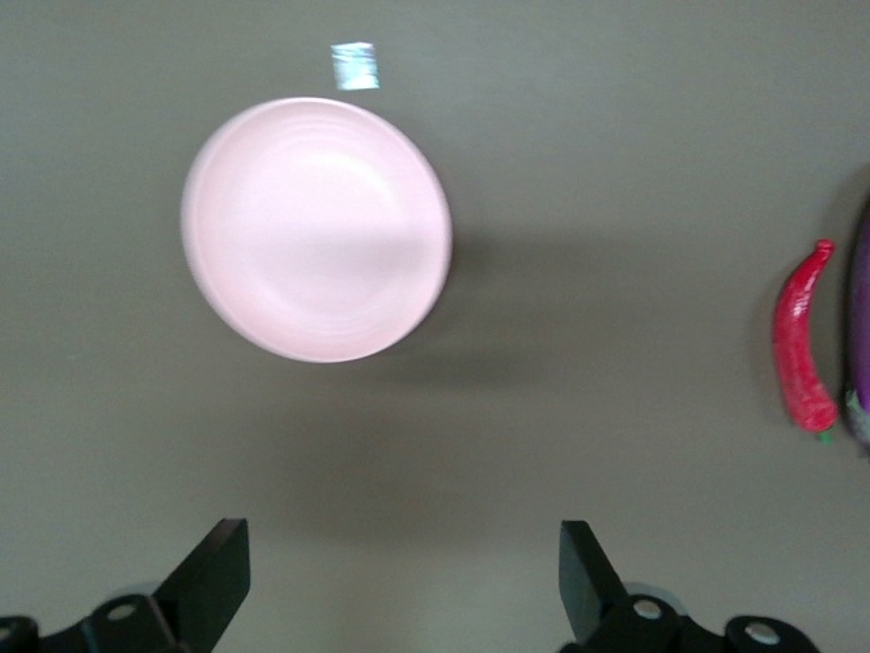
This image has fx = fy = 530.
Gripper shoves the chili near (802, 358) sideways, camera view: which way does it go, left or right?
right

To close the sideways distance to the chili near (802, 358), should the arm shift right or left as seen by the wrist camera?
right

